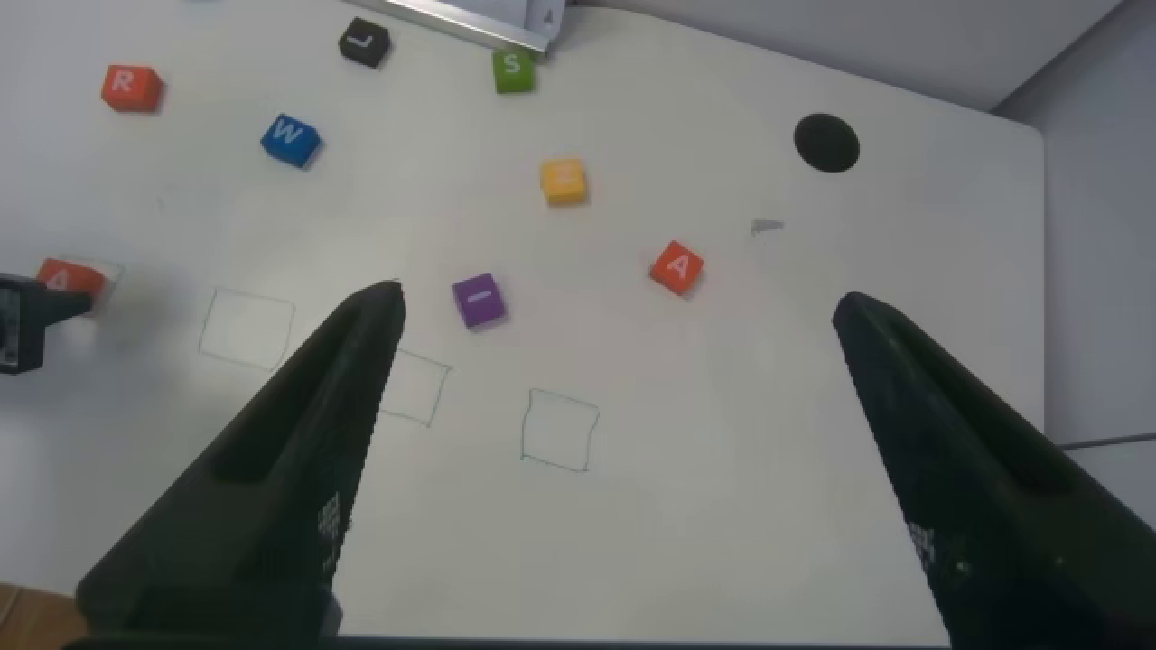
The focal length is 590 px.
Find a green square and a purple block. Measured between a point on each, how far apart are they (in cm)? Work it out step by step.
Green square: at (512, 62), depth: about 47.1 cm
Purple block: at (475, 291), depth: about 41.5 cm
Offset in the image plane: about 19.0 cm
Depth offset = 47.1 - 41.5 = 5.6 cm
Distance = sqrt(offset in the image plane^2 + depth offset^2) = sqrt(19.0^2 + 5.6^2) = 19.8 cm
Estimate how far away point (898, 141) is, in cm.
51.3
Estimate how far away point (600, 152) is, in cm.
47.7
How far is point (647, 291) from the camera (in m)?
0.446
